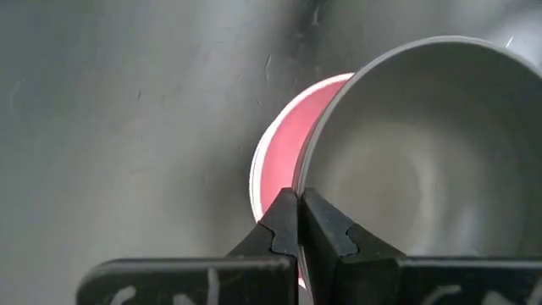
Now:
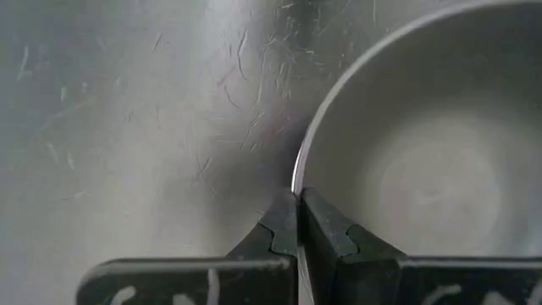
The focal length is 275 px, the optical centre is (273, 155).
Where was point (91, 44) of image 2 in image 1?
[160, 70]
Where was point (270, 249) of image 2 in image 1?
on the gripper
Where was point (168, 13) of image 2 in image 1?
[215, 50]
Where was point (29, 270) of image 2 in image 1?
[107, 231]
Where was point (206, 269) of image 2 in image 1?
on the gripper
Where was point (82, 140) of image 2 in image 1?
[150, 137]
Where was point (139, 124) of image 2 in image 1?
[191, 127]
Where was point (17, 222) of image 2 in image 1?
[101, 195]
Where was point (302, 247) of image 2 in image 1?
on the gripper
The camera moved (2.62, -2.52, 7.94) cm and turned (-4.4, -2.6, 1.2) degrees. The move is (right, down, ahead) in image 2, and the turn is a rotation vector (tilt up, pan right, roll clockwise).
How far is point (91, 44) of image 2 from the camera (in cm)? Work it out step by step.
Match in image 1: (160, 70)
Lens distortion: small
Corrected for the turn = (160, 70) rotated by (4.4, 2.6, -1.2) degrees = (170, 50)
Parallax in x = 170 - 91 = 79 px
Pixels from centre = 170 - 273 = -103 px
Depth = (focal length * move right - pixels from centre * move ahead) / parallax = (275 * 2.62 - (-103) * 7.94) / 79 = (720.5 - (-817.82)) / 79 = 1538.32 / 79 = 19.5 cm
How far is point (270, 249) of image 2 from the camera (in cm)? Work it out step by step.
Match in image 1: it moves with the camera, so can't triangulate
Depth by eye ~ 6.1 cm
